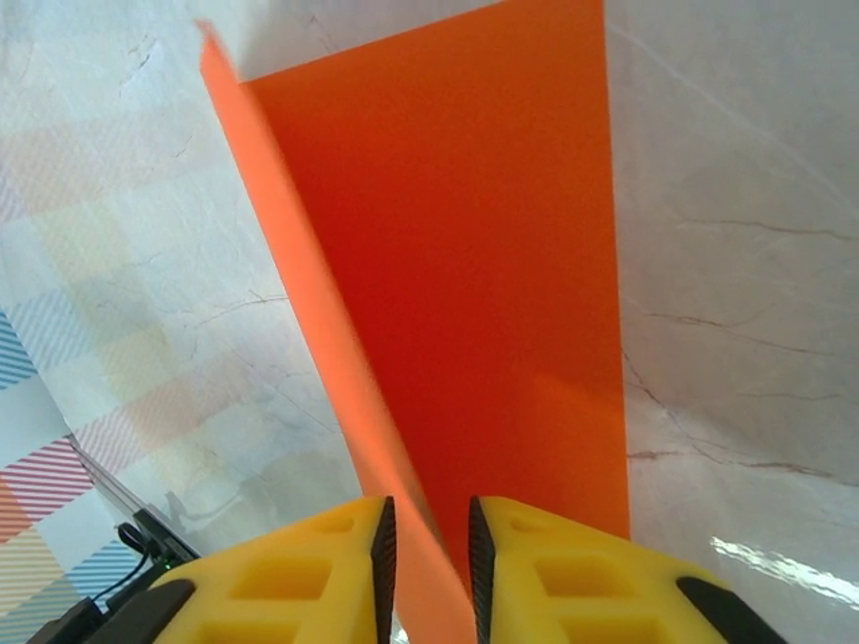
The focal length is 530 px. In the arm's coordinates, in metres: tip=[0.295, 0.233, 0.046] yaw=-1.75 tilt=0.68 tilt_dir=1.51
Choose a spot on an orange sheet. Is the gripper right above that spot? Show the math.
Orange sheet: pixel (424, 167)
Going straight down, the gripper lands at: (527, 421)
Offset right in the image ≈ -0.028 m
Offset up in the image ≈ 0.051 m
Image right, in the arm's axes = (cos(yaw), sin(yaw)) = (cos(-1.75), sin(-1.75)) = (-0.178, -0.984)
Image up, in the arm's axes = (-sin(yaw), cos(yaw)) = (0.984, -0.178)
Move = offset right · image right + offset up · image up = -0.028 · (-0.178, -0.984) + 0.051 · (0.984, -0.178) = (0.055, 0.018) m
Goal = tip + move = (0.295, 0.233) + (0.055, 0.018) = (0.350, 0.251) m
Distance to move = √(0.055² + 0.018²) = 0.058 m
Lined up (within 0.02 m)? 0.058 ≥ 0.02, so no
